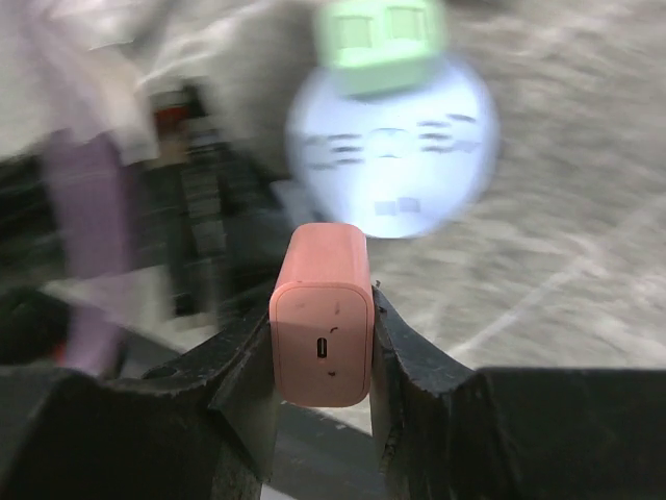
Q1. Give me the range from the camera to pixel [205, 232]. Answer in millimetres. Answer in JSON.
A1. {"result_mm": 168}

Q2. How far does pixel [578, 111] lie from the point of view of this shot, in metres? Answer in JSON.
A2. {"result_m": 0.216}

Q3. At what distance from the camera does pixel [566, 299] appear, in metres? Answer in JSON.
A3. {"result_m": 0.258}

